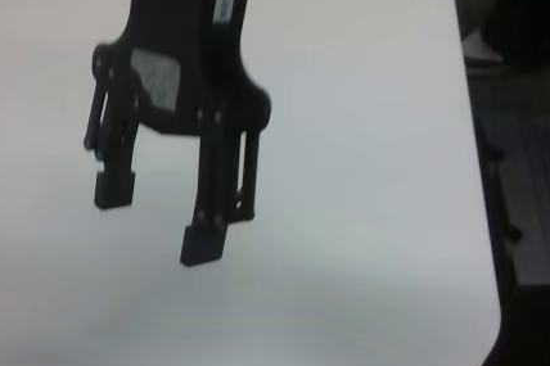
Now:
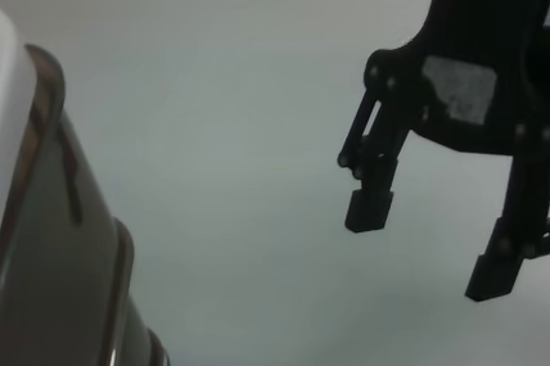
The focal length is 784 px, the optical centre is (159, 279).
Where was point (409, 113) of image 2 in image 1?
[126, 101]
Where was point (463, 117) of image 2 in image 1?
[161, 104]
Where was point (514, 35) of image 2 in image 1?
[188, 29]
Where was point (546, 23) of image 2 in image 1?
[215, 19]
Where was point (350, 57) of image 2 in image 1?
hidden
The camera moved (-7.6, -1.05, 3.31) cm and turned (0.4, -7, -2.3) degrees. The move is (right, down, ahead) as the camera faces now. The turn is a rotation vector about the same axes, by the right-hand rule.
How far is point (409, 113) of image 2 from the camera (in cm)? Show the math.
In image 1: (126, 101)
Lens distortion: small
Without the rotation = (126, 101) rotated by (-0.4, 7, 2.3) degrees = (229, 107)
Parallax in x = 229 - 409 = -180 px
Pixels from centre = 229 - 159 = 70 px
Depth = (focal length × move right - pixels from centre × move ahead) / parallax = (784 × (-7.6) - 70 × 3.31) / (-180) = (-5958.4 - 231.7) / (-180) = -6190.1 / (-180) = 34.4 cm
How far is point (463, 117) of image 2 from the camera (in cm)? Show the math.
In image 1: (161, 104)
Lens distortion: small
Without the rotation = (161, 104) rotated by (-0.4, 7, 2.3) degrees = (264, 110)
Parallax in x = 264 - 463 = -199 px
Pixels from centre = 264 - 159 = 105 px
Depth = (focal length × move right - pixels from centre × move ahead) / parallax = (784 × (-7.6) - 105 × 3.31) / (-199) = (-5958.4 - 347.55) / (-199) = -6305.95 / (-199) = 31.7 cm
